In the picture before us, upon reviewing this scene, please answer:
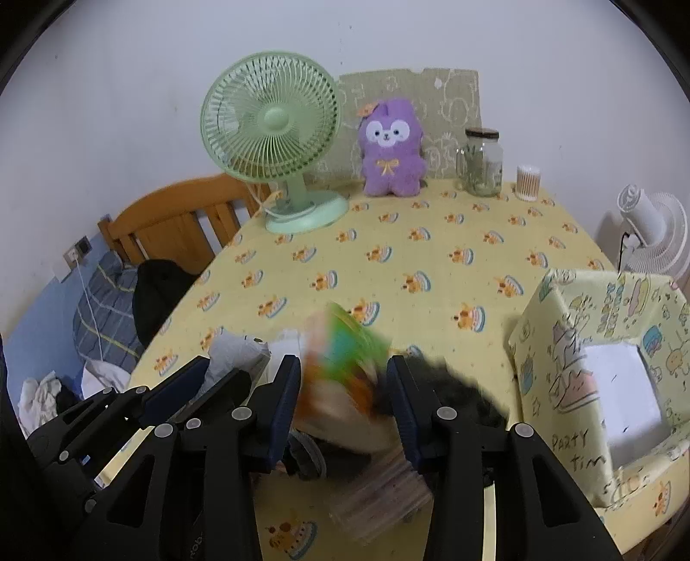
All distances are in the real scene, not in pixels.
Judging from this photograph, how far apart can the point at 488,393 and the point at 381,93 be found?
0.600 meters

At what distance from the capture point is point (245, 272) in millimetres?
406

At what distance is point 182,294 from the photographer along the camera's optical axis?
0.744 m

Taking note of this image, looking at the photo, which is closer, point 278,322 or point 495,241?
point 278,322

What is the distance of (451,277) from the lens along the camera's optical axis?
31.0cm

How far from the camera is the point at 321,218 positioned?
47.8 cm

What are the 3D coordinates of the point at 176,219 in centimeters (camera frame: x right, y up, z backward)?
(-57.3, 26.5, -76.1)

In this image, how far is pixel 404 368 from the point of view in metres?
0.108

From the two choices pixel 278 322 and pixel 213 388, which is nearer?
pixel 213 388

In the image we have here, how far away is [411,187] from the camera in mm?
499

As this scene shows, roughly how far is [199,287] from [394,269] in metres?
0.314

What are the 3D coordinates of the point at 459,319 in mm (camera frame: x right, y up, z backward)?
(123, -24, -260)

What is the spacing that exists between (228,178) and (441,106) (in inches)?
22.60

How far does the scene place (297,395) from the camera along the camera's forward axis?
106 mm

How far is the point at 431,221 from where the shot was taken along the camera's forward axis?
42.1cm

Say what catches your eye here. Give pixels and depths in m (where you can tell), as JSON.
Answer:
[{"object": "green desk fan", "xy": [276, 143], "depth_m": 0.330}, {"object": "glass jar", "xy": [483, 162]}, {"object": "purple plush", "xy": [390, 149], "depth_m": 0.464}, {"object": "cotton swab tub", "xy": [528, 181], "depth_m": 0.414}, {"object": "yellow tablecloth", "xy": [431, 259], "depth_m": 0.343}, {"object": "white fan", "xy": [647, 233]}]

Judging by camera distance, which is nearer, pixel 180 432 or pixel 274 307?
pixel 180 432

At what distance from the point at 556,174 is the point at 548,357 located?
63.9 cm
